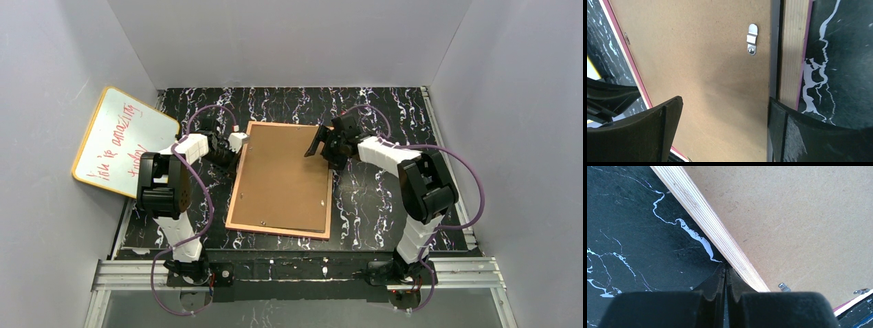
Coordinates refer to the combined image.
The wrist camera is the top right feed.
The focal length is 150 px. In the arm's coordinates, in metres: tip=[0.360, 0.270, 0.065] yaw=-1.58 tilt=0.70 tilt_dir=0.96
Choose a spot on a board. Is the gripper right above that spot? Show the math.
Board: at (698, 67)
Where the gripper would land: (739, 86)
Offset right in the image: about -0.066 m
Offset up in the image: about 0.008 m
Image right, in the arm's axes = (cos(yaw), sin(yaw)) = (cos(-1.58), sin(-1.58)) = (-0.009, -1.000)
Image up, in the arm's axes = (-sin(yaw), cos(yaw)) = (1.000, -0.009)
Move = offset right * image right + offset up * image up = -0.066 * (-0.009, -1.000) + 0.008 * (1.000, -0.009) = (0.009, 0.066) m
New position = tip + move = (0.360, 0.270) + (0.009, 0.066) = (0.369, 0.336) m
Length of the move = sqrt(0.009^2 + 0.066^2) = 0.067 m
Lined up (within 0.02 m)? 0.067 >= 0.02, so no
